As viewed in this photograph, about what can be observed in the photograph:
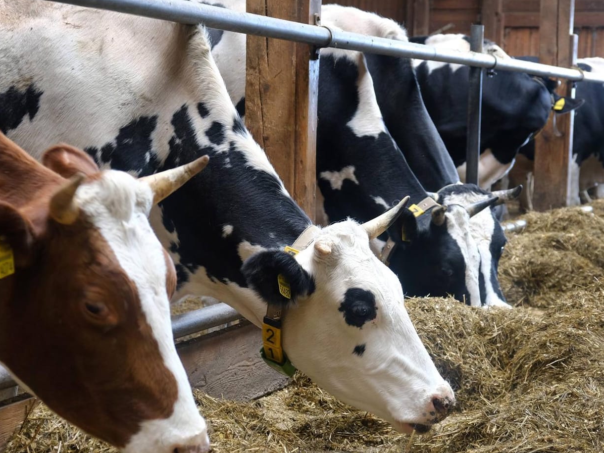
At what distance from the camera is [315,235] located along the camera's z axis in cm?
313

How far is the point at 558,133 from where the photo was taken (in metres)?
8.72

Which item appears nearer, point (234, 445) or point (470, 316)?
point (234, 445)

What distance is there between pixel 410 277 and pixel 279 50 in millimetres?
1737

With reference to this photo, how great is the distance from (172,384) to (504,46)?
13934 mm

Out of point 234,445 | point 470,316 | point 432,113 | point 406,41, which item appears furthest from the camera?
point 432,113

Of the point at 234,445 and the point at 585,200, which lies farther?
the point at 585,200

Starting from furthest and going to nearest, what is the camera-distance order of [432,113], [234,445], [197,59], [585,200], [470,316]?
[585,200] → [432,113] → [470,316] → [197,59] → [234,445]

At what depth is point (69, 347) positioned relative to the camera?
1.81 meters

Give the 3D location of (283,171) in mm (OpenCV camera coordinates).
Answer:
(-88, -266, 3867)

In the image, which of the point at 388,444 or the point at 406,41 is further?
the point at 406,41

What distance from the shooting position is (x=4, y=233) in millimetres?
1679

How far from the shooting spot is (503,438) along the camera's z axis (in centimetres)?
308

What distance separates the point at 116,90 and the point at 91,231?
5.54ft

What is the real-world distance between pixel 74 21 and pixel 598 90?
29.8 feet

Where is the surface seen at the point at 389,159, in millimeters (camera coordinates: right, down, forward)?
(525, -405, 4846)

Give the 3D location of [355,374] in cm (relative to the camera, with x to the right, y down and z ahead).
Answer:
(20, 55, 300)

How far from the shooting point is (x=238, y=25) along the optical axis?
3.13m

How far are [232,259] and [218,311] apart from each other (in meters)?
0.34

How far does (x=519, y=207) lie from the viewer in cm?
1107

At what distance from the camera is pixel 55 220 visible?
1.75 meters

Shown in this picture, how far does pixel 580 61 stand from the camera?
11559mm

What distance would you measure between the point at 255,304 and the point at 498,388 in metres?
1.23
